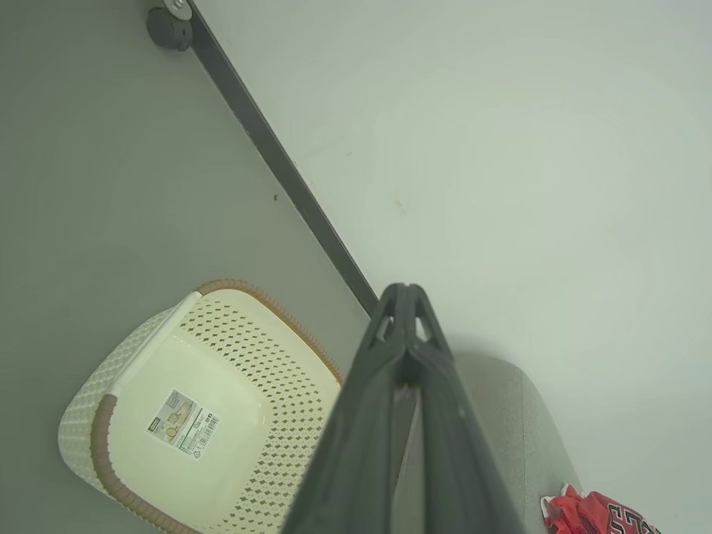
1. Can you estimate how far point x=347, y=152 is from the clothing located at x=596, y=515? No need to be exact. Use a full sentence.
The clothing located at x=596, y=515 and point x=347, y=152 are 0.74 m apart.
2. need distance point x=233, y=426 to point x=165, y=380
No need to be exact. Use a full sentence.
distance from point x=233, y=426 to point x=165, y=380 is roughly 0.12 m
3. Compute the depth of the clothing located at x=596, y=515 in camera coordinates. No need to be exact. Use a full sentence.
The image puts the clothing located at x=596, y=515 at a depth of 0.50 m.
4. Estimate the camera's range to point x=710, y=179. No need to be exact. Use a full sentence.
Point x=710, y=179 has a depth from the camera of 0.47 m.
5. Is the distance from the camera to point x=199, y=239 smaller than the distance from the camera to point x=347, y=152? True or false?
true
6. Can you tell how far point x=95, y=452 is from the camera? No need to be exact. Use a full sentence.
The image puts point x=95, y=452 at a depth of 0.27 m.
7. Please verify whether the lens is less than 1 m from point x=165, y=380. True or false?
true
